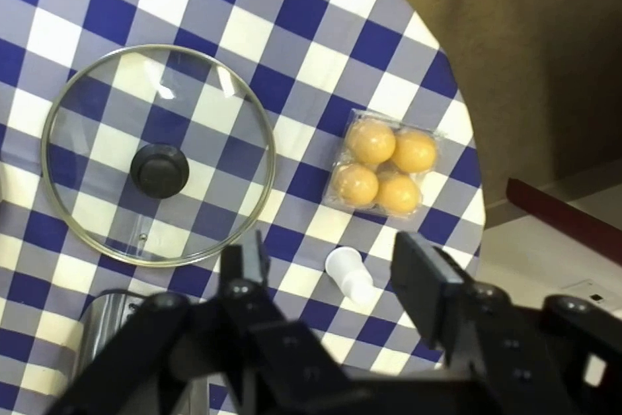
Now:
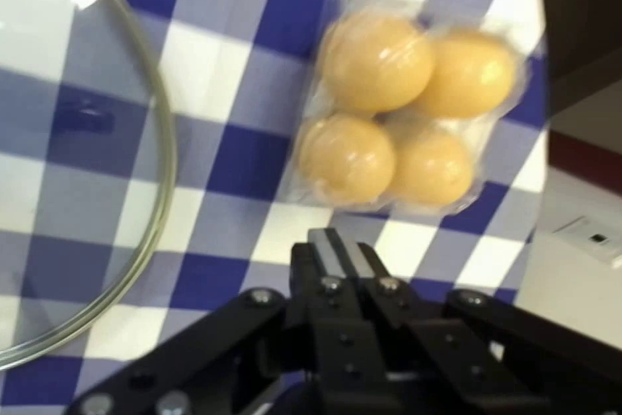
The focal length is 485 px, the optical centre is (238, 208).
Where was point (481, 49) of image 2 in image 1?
[419, 142]
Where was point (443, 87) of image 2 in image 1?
[401, 156]
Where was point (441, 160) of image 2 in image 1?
[398, 189]
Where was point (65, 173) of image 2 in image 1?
[223, 174]
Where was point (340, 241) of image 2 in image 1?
moved
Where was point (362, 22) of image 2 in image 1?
[366, 124]
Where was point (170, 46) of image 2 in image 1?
[278, 124]
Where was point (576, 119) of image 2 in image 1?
[608, 197]
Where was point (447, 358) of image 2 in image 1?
on the gripper
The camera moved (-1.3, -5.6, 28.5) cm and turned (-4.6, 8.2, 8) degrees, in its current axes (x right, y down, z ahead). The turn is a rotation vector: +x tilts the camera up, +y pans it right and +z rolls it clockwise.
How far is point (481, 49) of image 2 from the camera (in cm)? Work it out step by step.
In image 1: (419, 142)
Lens distortion: small
With the camera's turn undone = (419, 142) rotated by (4.6, -8.2, -8) degrees = (333, 86)
Parallax in x = 333 - 481 = -148 px
Pixels from centre = 333 - 238 = 95 px
Depth = (focal length · move right - pixels from centre · move ahead) / parallax = (485 · (-1.3) - 95 · 28.5) / (-148) = (-630.5 - 2707.5) / (-148) = -3338 / (-148) = 22.6 cm
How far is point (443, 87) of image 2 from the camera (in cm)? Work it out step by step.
In image 1: (401, 156)
Lens distortion: small
With the camera's turn undone = (401, 156) rotated by (4.6, -8.2, -8) degrees = (317, 102)
Parallax in x = 317 - 443 = -126 px
Pixels from centre = 317 - 238 = 79 px
Depth = (focal length · move right - pixels from centre · move ahead) / parallax = (485 · (-1.3) - 79 · 28.5) / (-126) = (-630.5 - 2251.5) / (-126) = -2882 / (-126) = 22.9 cm
